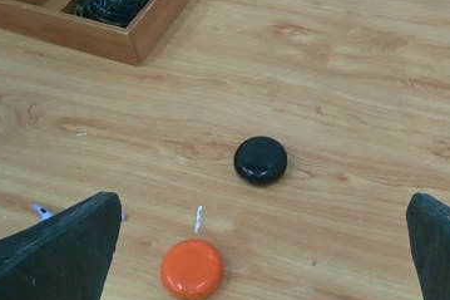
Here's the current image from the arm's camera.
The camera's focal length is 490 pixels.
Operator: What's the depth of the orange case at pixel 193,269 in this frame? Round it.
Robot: About 15 in
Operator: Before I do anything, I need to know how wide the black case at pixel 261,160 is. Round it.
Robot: About 2 in
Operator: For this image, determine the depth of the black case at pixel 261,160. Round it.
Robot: About 17 in
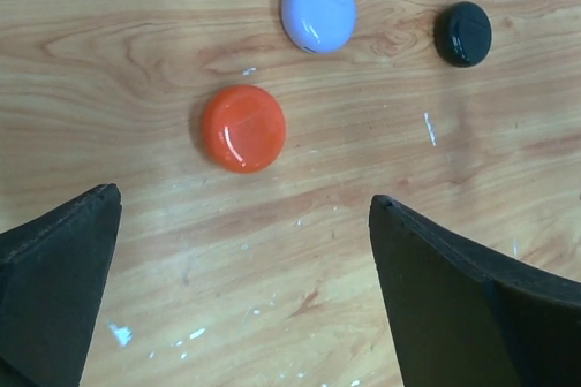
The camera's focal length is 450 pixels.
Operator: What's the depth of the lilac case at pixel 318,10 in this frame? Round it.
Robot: About 10 in
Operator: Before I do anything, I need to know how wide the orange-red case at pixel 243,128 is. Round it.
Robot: About 2 in
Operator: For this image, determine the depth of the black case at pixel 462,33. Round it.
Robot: About 13 in
